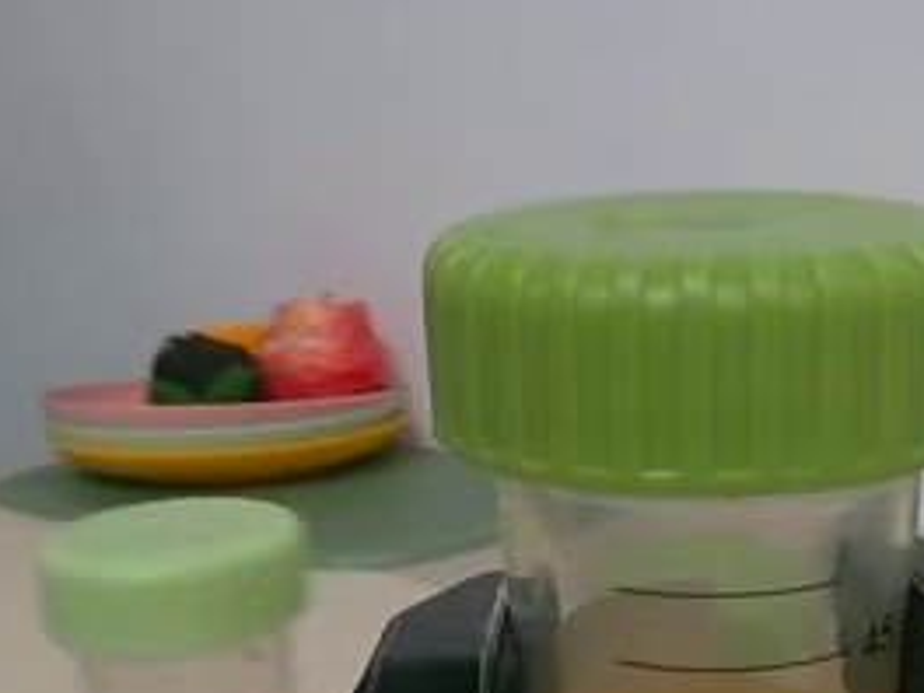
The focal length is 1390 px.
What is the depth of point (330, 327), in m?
0.77
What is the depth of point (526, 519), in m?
0.08
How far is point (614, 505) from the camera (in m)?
0.08
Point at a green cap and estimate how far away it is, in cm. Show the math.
Position in the image: (169, 575)
Endpoints: (44, 588), (305, 564)
Apparent size = sqrt((305 - 44)^2 + (588 - 564)^2) = 262 px
True size: about 3.3 cm
Distance from the camera = focal length * true size / apparent size = 1390 * 3.3 / 262 = 17.5 cm
